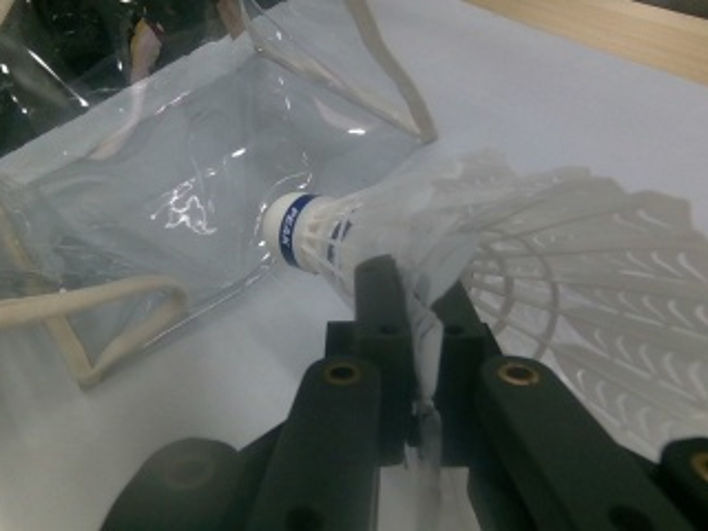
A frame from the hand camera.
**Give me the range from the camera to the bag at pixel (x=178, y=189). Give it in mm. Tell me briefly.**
323 mm or so.

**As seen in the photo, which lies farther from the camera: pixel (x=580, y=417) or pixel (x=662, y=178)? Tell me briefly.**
Farther: pixel (x=662, y=178)

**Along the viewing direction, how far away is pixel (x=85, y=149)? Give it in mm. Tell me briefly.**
377 mm or so.

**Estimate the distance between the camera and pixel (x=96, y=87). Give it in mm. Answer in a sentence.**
The depth is 413 mm.

